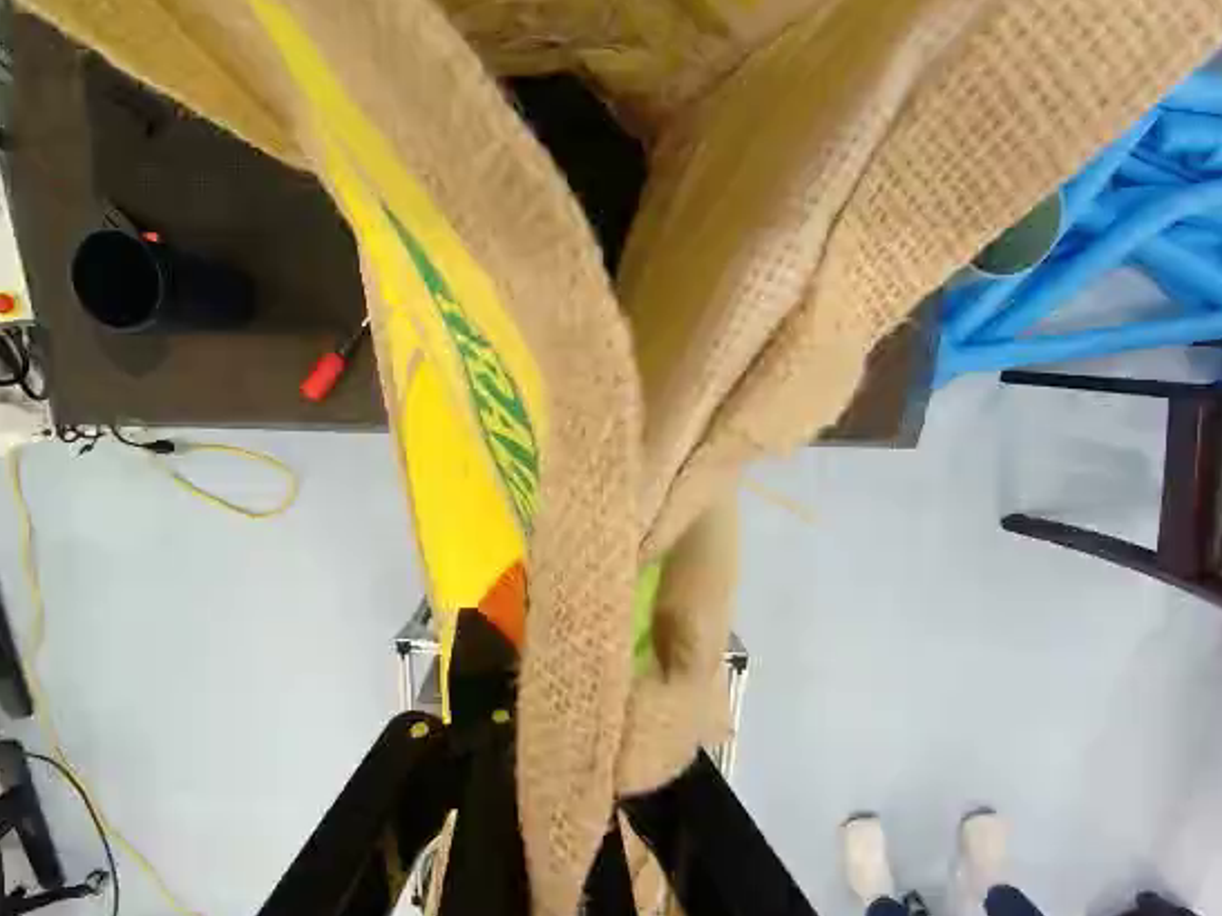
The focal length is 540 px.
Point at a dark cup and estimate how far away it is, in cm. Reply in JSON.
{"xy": [135, 282], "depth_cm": 52.8}
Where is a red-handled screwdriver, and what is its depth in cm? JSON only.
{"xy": [322, 378], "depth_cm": 64.5}
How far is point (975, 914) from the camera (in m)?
1.587
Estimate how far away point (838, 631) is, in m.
1.408
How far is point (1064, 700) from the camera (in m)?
1.408
